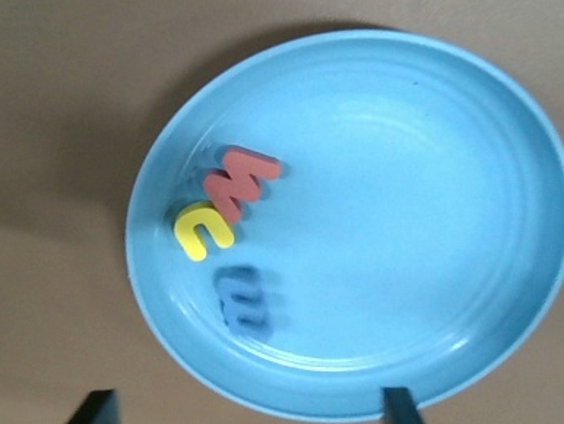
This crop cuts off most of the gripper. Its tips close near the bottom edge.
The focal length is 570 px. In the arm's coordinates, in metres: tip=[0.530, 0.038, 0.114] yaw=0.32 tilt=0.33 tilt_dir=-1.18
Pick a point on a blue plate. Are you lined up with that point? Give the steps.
Blue plate: at (431, 227)
Where the gripper would land: (256, 229)
Offset right in the image ≈ 0.082 m
Offset up in the image ≈ -0.002 m
Image right, in the arm's axes = (cos(yaw), sin(yaw)) = (cos(0.32), sin(0.32)) = (0.949, 0.315)
Image up, in the arm's axes = (-sin(yaw), cos(yaw)) = (-0.315, 0.949)
Move = offset right · image right + offset up · image up = 0.082 · (0.949, 0.315) + (-0.002) · (-0.315, 0.949) = (0.078, 0.024) m
Goal = tip + move = (0.530, 0.038) + (0.078, 0.024) = (0.608, 0.062) m
Length of the move = √(0.078² + 0.024²) = 0.082 m
Lined up (within 0.02 m)? 0.082 ≥ 0.02, so no
